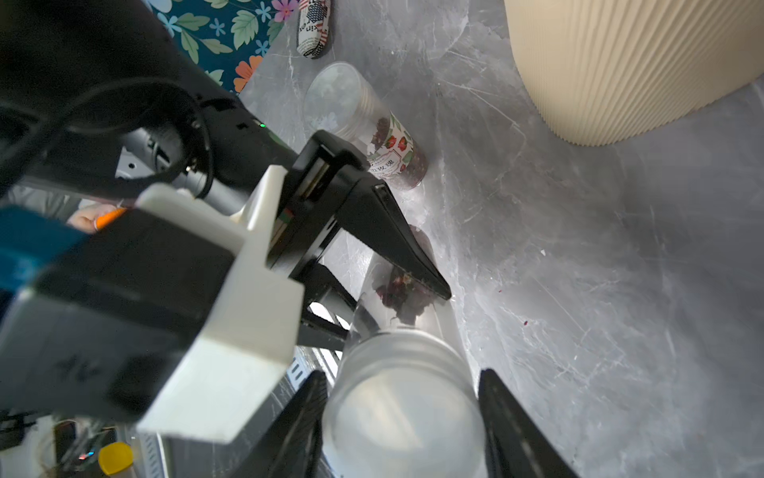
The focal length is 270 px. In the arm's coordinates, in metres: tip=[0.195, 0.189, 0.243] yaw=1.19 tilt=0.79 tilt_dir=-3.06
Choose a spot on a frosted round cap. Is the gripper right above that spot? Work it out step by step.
Frosted round cap: pixel (332, 96)
Going straight down, the gripper lands at: (395, 385)
Offset right in the image ≈ -0.092 m
Offset up in the image ≈ 0.190 m
Image right, in the arm's axes = (cos(yaw), sin(yaw)) = (cos(1.19), sin(1.19)) = (0.372, 0.928)
Image up, in the arm's axes = (-sin(yaw), cos(yaw)) = (-0.928, 0.372)
Move = offset right × image right + offset up × image up = -0.092 × (0.372, 0.928) + 0.190 × (-0.928, 0.372) = (-0.211, -0.015) m
Goal = tip + move = (0.195, 0.189) + (-0.211, -0.015) = (-0.016, 0.174) m
Length of the move = √((-0.211)² + (-0.015)²) = 0.212 m
Lined up (within 0.02 m)? 0.212 ≥ 0.02, so no
